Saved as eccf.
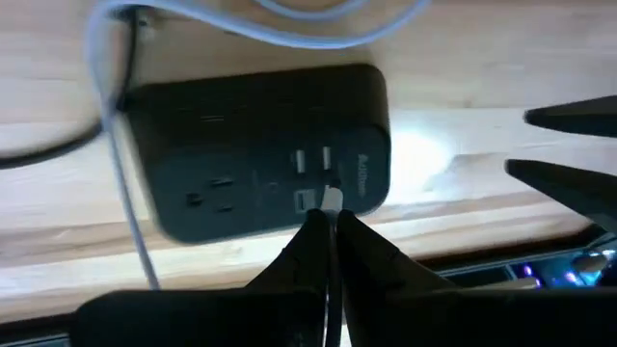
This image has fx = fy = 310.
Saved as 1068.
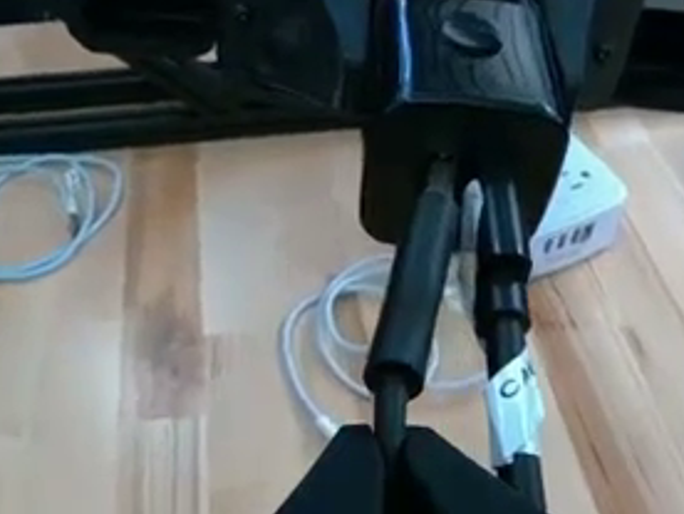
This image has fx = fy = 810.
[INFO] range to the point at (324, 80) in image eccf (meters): 0.158
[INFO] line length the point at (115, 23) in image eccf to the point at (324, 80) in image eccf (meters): 0.095
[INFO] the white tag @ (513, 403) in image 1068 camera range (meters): 0.110
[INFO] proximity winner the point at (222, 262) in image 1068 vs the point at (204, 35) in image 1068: point at (204, 35) in image 1068
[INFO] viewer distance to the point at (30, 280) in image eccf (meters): 0.259
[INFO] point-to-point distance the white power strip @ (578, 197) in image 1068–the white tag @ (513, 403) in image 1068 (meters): 0.392
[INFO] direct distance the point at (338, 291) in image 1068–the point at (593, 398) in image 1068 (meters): 0.156
